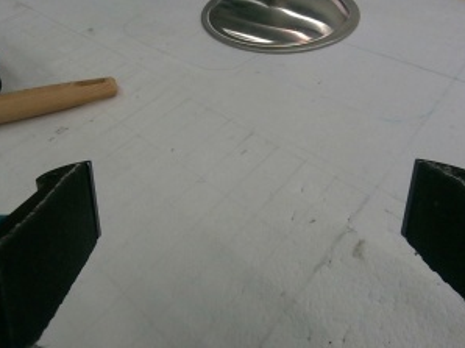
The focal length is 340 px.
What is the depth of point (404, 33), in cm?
28.5
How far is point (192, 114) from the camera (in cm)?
23.4
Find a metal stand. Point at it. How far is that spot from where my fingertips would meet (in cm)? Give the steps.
Where the fingertips would meet: pixel (239, 186), depth ≈ 11.2 cm
Metal stand: pixel (278, 16), depth ≈ 30.2 cm
Forward = object depth - fingertip depth = 30.2 - 11.2 = 19.0 cm
Right of the fingertips ≈ 5.0 cm
Down from the fingertips ≈ -13.8 cm
Straight-line distance = √(forward² + right² + down²) = √(19.0² + 5.0² + (-13.8)²) = 24.0 cm
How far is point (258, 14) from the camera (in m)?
0.307
